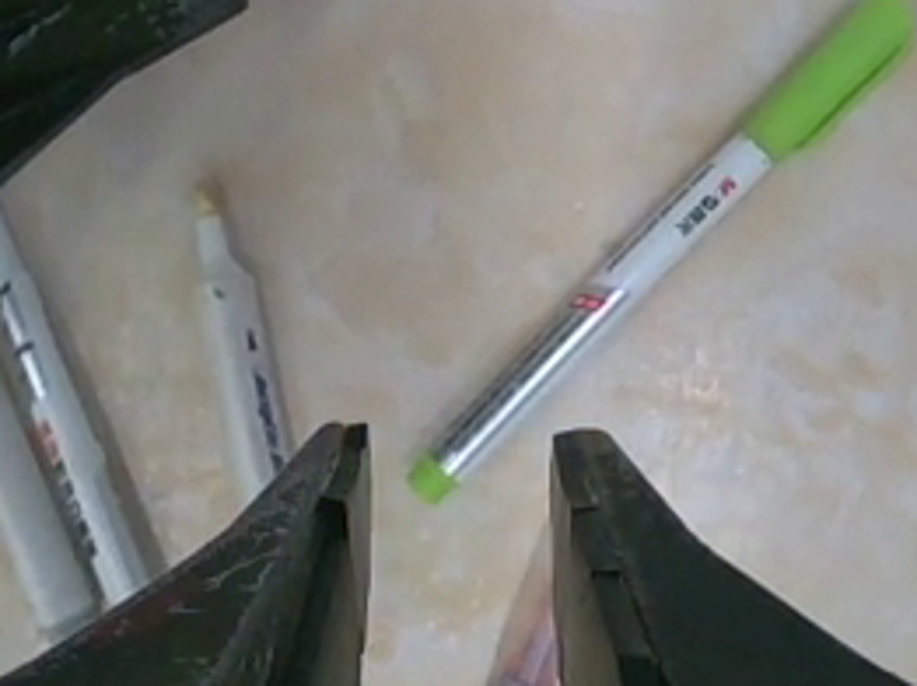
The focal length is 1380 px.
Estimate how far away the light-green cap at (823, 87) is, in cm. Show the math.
Physical span ≈ 4.2 cm
Opposite edges: (762, 149), (908, 3)
Apparent span = √((908 - 762)² + (149 - 3)²) = 206 px
Distance = focal length · physical span / apparent span = 1380 · 4.2 / 206 = 28.1 cm
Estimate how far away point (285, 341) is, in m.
0.292
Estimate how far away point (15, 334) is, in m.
0.283
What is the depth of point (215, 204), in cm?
29.2
